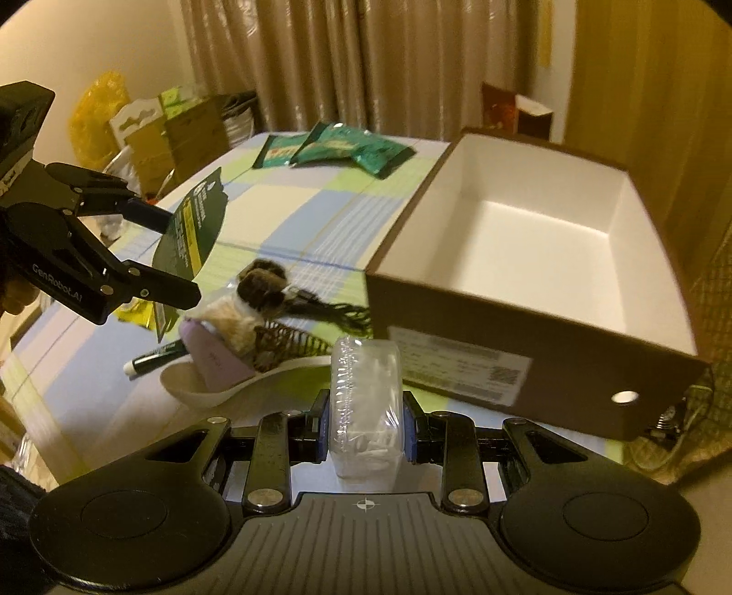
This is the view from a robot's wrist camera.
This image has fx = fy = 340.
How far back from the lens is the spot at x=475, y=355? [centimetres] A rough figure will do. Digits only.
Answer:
22
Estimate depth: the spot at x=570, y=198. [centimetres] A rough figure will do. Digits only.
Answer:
41
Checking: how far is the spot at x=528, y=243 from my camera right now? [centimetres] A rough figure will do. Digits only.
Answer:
41
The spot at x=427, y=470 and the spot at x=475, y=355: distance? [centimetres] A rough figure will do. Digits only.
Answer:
8
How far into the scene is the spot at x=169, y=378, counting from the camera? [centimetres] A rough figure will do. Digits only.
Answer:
26
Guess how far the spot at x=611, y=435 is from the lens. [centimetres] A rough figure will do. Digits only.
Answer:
22
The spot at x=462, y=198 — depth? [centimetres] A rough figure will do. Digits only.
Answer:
48
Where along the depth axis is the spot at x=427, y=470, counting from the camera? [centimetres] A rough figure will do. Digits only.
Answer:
21
